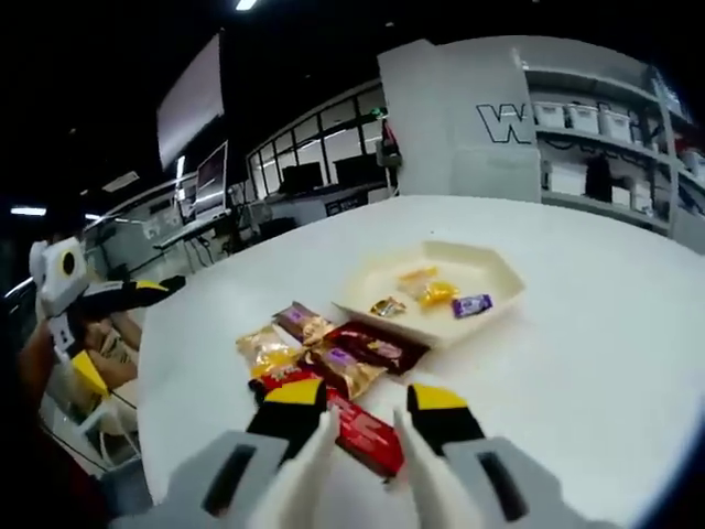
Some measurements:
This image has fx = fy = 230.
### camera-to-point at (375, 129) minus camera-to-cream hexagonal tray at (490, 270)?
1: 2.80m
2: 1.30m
1

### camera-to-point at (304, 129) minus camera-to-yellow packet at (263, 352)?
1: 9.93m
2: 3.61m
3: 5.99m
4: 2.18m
2

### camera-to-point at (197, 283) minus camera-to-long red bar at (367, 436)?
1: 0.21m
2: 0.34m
2

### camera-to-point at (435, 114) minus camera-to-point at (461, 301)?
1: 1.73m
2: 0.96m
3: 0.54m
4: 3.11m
1

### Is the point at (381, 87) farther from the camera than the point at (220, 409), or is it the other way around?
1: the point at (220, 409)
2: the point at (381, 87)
2

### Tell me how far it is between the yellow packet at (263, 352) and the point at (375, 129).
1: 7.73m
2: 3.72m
2

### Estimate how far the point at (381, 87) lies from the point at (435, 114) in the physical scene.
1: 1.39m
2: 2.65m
1

